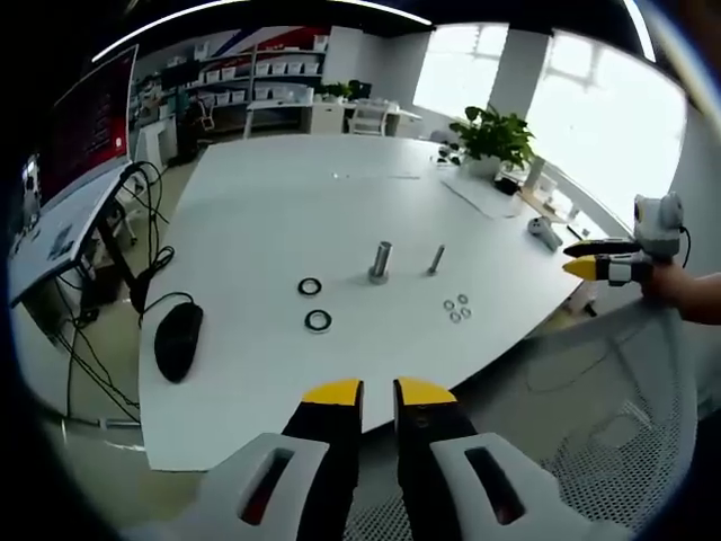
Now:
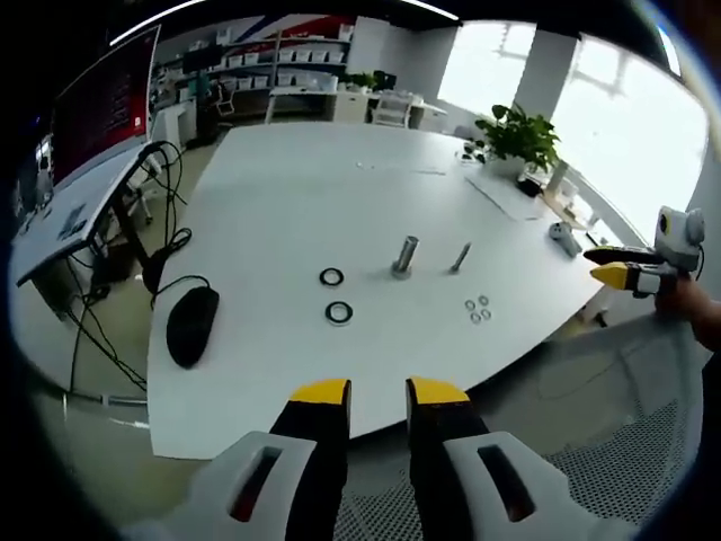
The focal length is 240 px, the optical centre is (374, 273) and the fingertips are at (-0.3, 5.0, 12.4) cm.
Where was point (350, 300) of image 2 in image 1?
[329, 308]
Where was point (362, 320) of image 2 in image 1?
[341, 327]
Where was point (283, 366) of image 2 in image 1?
[267, 377]
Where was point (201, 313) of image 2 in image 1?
[186, 327]
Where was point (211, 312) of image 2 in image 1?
[196, 326]
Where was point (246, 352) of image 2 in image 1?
[231, 364]
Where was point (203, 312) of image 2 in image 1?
[188, 326]
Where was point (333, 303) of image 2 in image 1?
[312, 311]
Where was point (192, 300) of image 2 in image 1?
[177, 315]
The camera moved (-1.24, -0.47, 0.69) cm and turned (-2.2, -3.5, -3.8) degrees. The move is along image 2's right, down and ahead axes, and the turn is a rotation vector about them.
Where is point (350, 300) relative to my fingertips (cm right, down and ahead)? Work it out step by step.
Same point in image 1: (329, 308)
Lens distortion: small
Without the rotation = (329, 308) rotated by (2.2, 3.5, 3.8) degrees = (342, 296)
Shift in x = 342 - 350 = -8 px, too small to triangulate
Depth by eye: about 32.5 cm
Right of the camera = (x - centre x) * depth / focal length = (350 - 374) * 32.5 / 240 = -3.2 cm
Down from the camera = (y - centre y) * depth / focal length = (300 - 273) * 32.5 / 240 = 3.7 cm
From the fingertips = (right, down, depth) - fingertips = (-3.2, 3.7, 32.5) - (-0.3, 5.0, 12.4) = (-2.9, -1.3, 20.1) cm
Between the fingers? no
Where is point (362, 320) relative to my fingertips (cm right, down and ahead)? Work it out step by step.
Same point in image 1: (341, 327)
Lens distortion: small
Without the rotation = (341, 327) rotated by (2.2, 3.5, 3.8) degrees = (353, 315)
Shift in x = 353 - 362 = -9 px, too small to triangulate
Depth by eye: about 30.7 cm
Right of the camera = (x - centre x) * depth / focal length = (362 - 374) * 30.7 / 240 = -1.5 cm
Down from the camera = (y - centre y) * depth / focal length = (320 - 273) * 30.7 / 240 = 6.0 cm
From the fingertips = (right, down, depth) - fingertips = (-1.5, 6.0, 30.7) - (-0.3, 5.0, 12.4) = (-1.2, 1.0, 18.3) cm
Between the fingers? no
